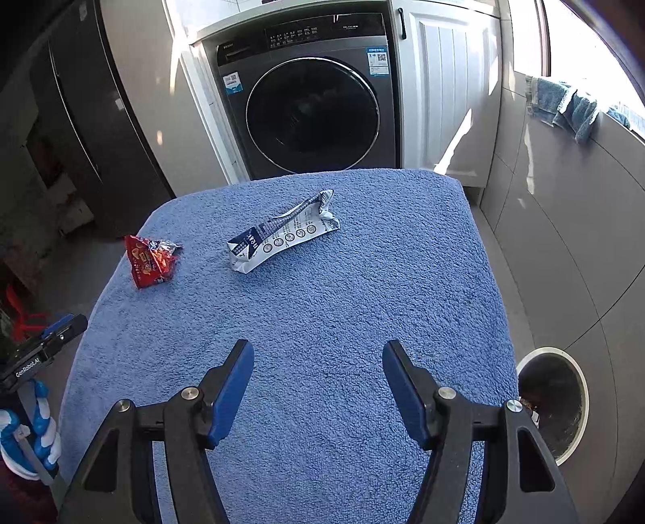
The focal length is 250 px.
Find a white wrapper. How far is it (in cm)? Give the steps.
Location: (307, 221)
Opposite edges: (230, 258), (328, 210)
Size in the image = √((328 − 230)² + (258 − 210)²) = 109 px
Physical size ≈ 12.0 cm
Depth = focal length × physical size / size in the image = 250 × 12.0 / 109 = 27.5 cm
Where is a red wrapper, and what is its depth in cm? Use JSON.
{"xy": [151, 257], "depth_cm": 28.0}
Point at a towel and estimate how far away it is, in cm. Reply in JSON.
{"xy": [319, 446], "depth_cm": 16.0}
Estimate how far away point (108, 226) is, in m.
1.306
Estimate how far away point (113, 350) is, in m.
0.246
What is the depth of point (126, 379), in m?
0.216
